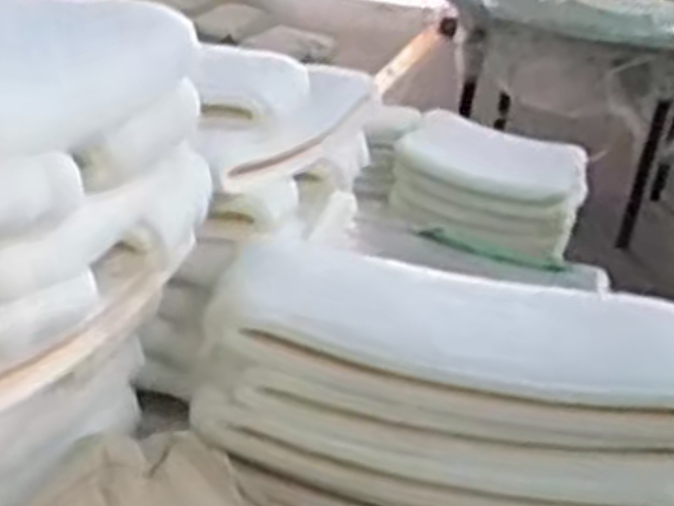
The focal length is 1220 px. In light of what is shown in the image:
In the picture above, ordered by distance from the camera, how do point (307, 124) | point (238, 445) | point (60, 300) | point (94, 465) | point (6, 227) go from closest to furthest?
point (6, 227) < point (60, 300) < point (94, 465) < point (238, 445) < point (307, 124)

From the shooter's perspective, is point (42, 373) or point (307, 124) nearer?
point (42, 373)

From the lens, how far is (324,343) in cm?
118.9

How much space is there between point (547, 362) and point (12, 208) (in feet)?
2.044

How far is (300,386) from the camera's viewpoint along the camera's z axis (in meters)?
1.185

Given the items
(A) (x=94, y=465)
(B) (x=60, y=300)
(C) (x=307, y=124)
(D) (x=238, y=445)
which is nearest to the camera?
(B) (x=60, y=300)

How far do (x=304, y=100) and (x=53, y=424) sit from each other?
1.988ft

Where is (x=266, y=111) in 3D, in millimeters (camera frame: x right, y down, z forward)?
(-84, -168, 1465)

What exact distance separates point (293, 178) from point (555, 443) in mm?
503

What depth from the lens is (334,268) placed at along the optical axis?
4.435 feet

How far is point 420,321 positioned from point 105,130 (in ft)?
1.489

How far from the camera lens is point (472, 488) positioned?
1219mm

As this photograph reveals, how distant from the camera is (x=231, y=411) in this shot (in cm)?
117.6

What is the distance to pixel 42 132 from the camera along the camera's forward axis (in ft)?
3.226

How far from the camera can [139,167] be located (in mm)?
1055

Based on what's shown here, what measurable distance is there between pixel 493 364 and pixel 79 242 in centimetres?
50.5

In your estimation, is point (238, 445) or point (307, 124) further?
point (307, 124)

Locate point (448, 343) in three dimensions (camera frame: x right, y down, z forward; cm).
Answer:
(11.0, 9.3, 130.4)

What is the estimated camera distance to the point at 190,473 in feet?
3.635

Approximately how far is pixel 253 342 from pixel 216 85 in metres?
0.430

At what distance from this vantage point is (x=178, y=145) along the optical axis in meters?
1.183

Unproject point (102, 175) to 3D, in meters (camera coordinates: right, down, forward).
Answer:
(-0.192, -0.064, 0.990)

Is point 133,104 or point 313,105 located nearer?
point 133,104
